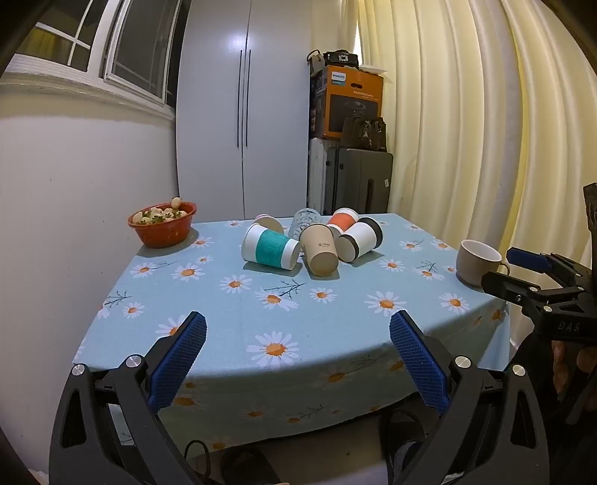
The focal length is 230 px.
Depth estimate for the orange-banded cup located at (343, 219), please. In cm, please. Roughly is fine. around 51 cm
Depth estimate for the teal-banded cup located at (269, 248), please. In cm, please. Roughly is fine. around 40 cm
quick q: point (212, 356) under 60 cm from the cam? Yes or no? yes
Of the two, the floral tablecloth located at (238, 298) and the curtain located at (466, 130), which one is farther back? the curtain
What's the depth to the brown paper cup located at (319, 249)? In cm, please. Roughly is fine. around 39 cm
Tell me the distance from the viewpoint to the beige mug located at (477, 261). In cm, please. Roughly is fine. around 34 cm
Check if point (294, 78) is closer to camera than point (119, 165). Yes or no? no
For point (382, 326) and point (169, 173), whose distance to the camera is larger? point (169, 173)
